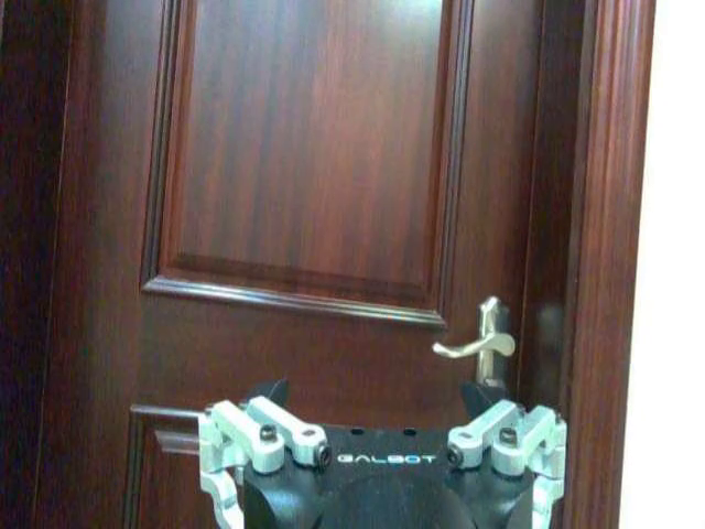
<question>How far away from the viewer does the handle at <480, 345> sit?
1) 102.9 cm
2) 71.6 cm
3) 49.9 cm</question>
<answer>3</answer>
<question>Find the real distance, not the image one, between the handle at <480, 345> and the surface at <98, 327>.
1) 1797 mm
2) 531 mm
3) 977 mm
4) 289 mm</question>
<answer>2</answer>
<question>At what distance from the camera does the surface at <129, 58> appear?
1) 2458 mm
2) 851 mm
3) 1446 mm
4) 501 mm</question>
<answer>4</answer>
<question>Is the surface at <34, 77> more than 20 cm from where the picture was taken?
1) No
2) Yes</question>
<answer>2</answer>
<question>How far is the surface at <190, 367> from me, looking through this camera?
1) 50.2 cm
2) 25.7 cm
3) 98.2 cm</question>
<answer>1</answer>
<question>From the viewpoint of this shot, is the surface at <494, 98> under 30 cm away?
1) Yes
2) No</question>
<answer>2</answer>
